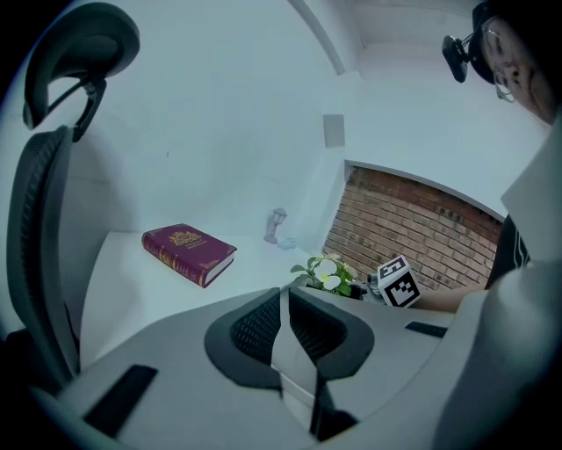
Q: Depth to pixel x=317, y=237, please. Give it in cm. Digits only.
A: 91.9
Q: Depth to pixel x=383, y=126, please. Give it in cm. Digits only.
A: 64.7
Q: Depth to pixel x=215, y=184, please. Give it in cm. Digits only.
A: 44.2
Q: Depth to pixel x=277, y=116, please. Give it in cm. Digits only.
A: 50.6
